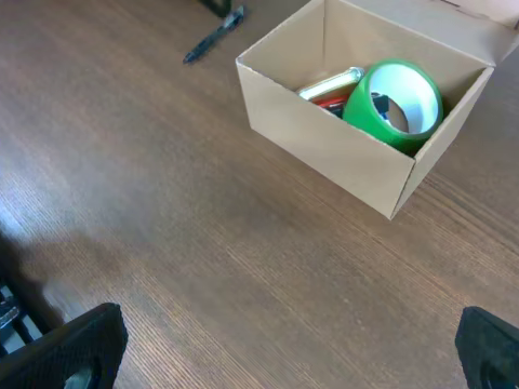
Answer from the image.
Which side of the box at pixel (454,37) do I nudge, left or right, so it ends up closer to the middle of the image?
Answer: right
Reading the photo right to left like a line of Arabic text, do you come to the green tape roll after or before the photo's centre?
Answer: before
